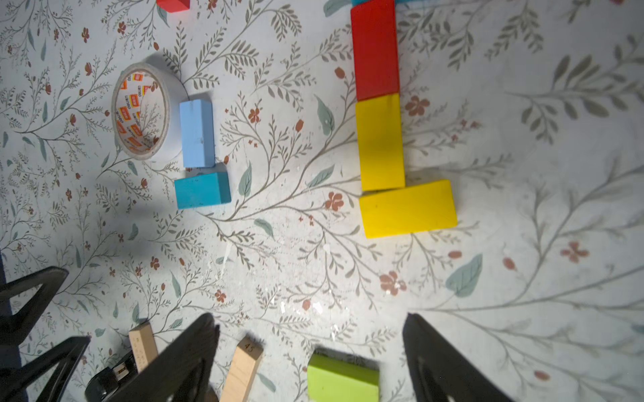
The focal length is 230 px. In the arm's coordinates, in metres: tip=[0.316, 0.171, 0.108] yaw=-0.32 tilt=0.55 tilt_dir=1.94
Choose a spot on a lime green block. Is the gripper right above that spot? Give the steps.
Lime green block: pixel (340, 381)
Where the gripper would land: (357, 256)
Error right in the picture ~ -0.010 m
Error up in the picture ~ -0.098 m
Picture right, in the arm's axes = (cos(yaw), sin(yaw)) = (cos(-0.32), sin(-0.32)) = (0.949, -0.315)
Picture up, in the arm's axes = (-sin(yaw), cos(yaw)) = (0.315, 0.949)
Move = error right * picture right + error up * picture up = -0.010 * (0.949, -0.315) + (-0.098) * (0.315, 0.949) = (-0.040, -0.090) m
New position = tip + move = (0.316, 0.171) + (-0.040, -0.090) = (0.276, 0.081) m
Length of the move = sqrt((-0.040)**2 + (-0.090)**2) = 0.098 m
Lined up (within 0.02 m)? 0.098 >= 0.02, so no
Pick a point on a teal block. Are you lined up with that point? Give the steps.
Teal block: pixel (204, 190)
Where the gripper would land: (357, 256)
Error right in the picture ~ -0.148 m
Error up in the picture ~ 0.050 m
Picture right, in the arm's axes = (cos(yaw), sin(yaw)) = (cos(-0.32), sin(-0.32)) = (0.949, -0.315)
Picture up, in the arm's axes = (-sin(yaw), cos(yaw)) = (0.315, 0.949)
Move = error right * picture right + error up * picture up = -0.148 * (0.949, -0.315) + 0.050 * (0.315, 0.949) = (-0.125, 0.094) m
New position = tip + move = (0.316, 0.171) + (-0.125, 0.094) = (0.191, 0.265) m
Length of the move = sqrt((-0.125)**2 + 0.094**2) = 0.156 m
Lined up (within 0.02 m)? 0.156 >= 0.02, so no
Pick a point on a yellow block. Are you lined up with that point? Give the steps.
Yellow block: pixel (417, 208)
Where the gripper would land: (357, 256)
Error right in the picture ~ 0.044 m
Error up in the picture ~ 0.040 m
Picture right, in the arm's axes = (cos(yaw), sin(yaw)) = (cos(-0.32), sin(-0.32)) = (0.949, -0.315)
Picture up, in the arm's axes = (-sin(yaw), cos(yaw)) = (0.315, 0.949)
Move = error right * picture right + error up * picture up = 0.044 * (0.949, -0.315) + 0.040 * (0.315, 0.949) = (0.054, 0.024) m
New position = tip + move = (0.316, 0.171) + (0.054, 0.024) = (0.370, 0.195) m
Length of the move = sqrt(0.054**2 + 0.024**2) = 0.059 m
Lined up (within 0.02 m)? 0.059 >= 0.02, so no
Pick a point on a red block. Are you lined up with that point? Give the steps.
Red block: pixel (374, 14)
Where the gripper would land: (357, 256)
Error right in the picture ~ 0.014 m
Error up in the picture ~ 0.164 m
Picture right, in the arm's axes = (cos(yaw), sin(yaw)) = (cos(-0.32), sin(-0.32)) = (0.949, -0.315)
Picture up, in the arm's axes = (-sin(yaw), cos(yaw)) = (0.315, 0.949)
Move = error right * picture right + error up * picture up = 0.014 * (0.949, -0.315) + 0.164 * (0.315, 0.949) = (0.065, 0.151) m
New position = tip + move = (0.316, 0.171) + (0.065, 0.151) = (0.381, 0.322) m
Length of the move = sqrt(0.065**2 + 0.151**2) = 0.164 m
Lined up (within 0.02 m)? 0.164 >= 0.02, so no
